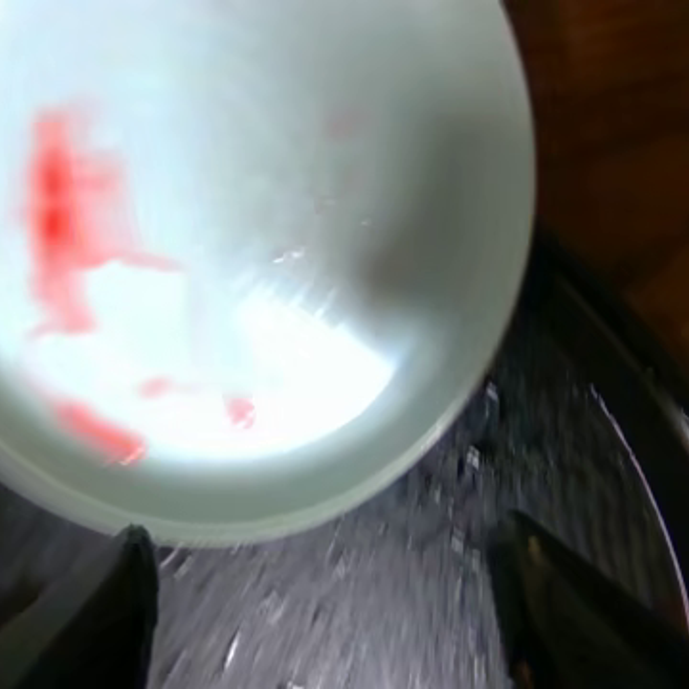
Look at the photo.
1. Gripper should approach the mint-white plate at pixel <180, 249>. Up or down in the image?
up
2. In this image, should the gripper shift left or right to widen the gap between itself and the mint-white plate at pixel <180, 249>?
right
3. The mint-white plate at pixel <180, 249> is the goal: which vertical direction on screen gets the round black tray at pixel <622, 441> there?
up
4. If the goal is alignment with the round black tray at pixel <622, 441>, is the correct sideways move for the gripper right or left?
right
